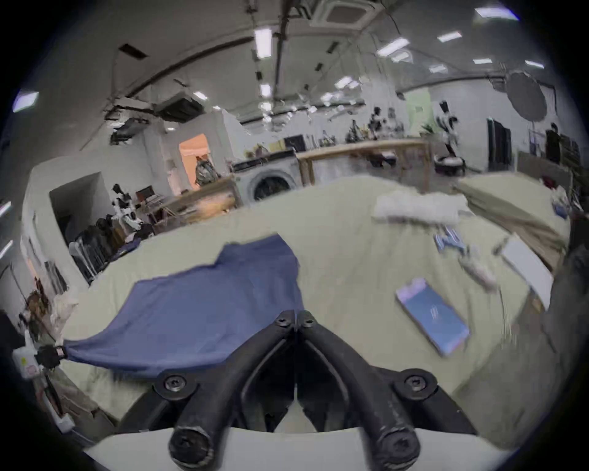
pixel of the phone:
[431, 314]
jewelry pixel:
no jewelry in view
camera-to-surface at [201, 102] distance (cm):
479.0
